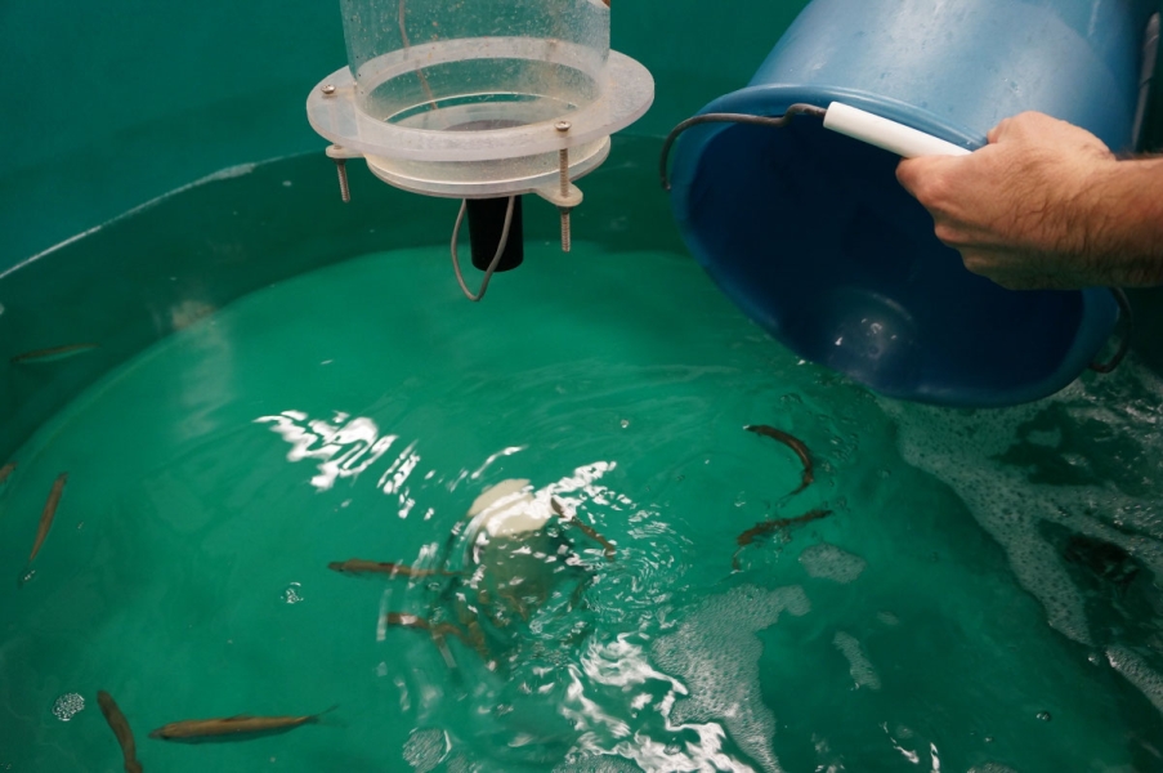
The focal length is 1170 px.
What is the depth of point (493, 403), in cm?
116.8
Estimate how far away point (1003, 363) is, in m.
0.938
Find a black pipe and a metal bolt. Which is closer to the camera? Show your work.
Black pipe: at (492, 232), depth ≈ 90.2 cm
Metal bolt: at (564, 191), depth ≈ 80.8 cm
Compare the depths: 80.8 < 90.2
Answer: metal bolt
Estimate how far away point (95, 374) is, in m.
1.204
